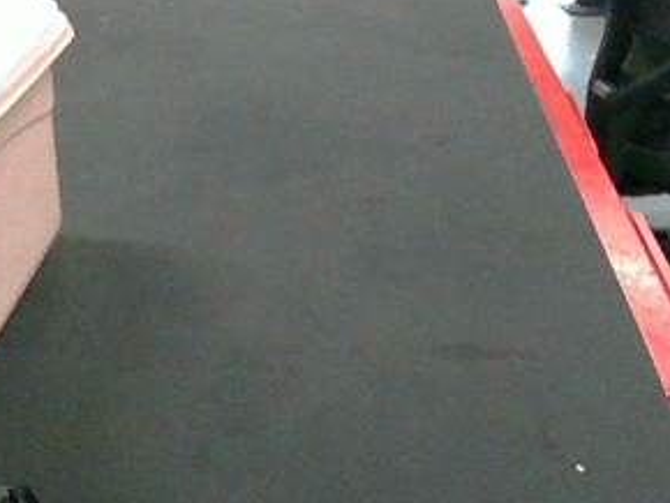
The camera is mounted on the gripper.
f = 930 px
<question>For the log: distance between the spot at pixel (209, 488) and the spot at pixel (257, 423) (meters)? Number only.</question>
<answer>0.049</answer>
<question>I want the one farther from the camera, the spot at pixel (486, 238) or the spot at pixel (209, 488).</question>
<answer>spot at pixel (486, 238)</answer>
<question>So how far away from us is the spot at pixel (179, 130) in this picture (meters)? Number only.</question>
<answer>0.812</answer>
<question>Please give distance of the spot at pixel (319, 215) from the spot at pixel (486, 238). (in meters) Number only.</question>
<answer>0.119</answer>
